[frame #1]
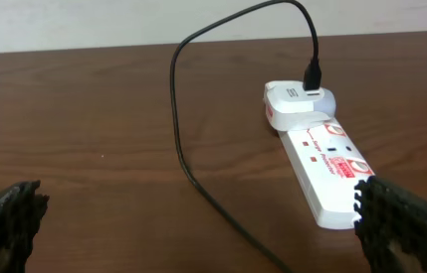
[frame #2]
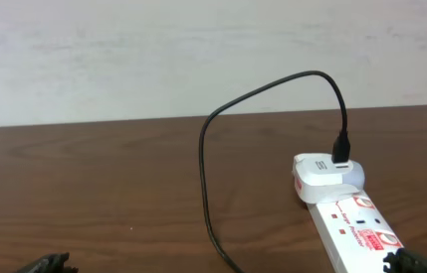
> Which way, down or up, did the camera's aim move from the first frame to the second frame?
up
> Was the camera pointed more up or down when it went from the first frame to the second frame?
up
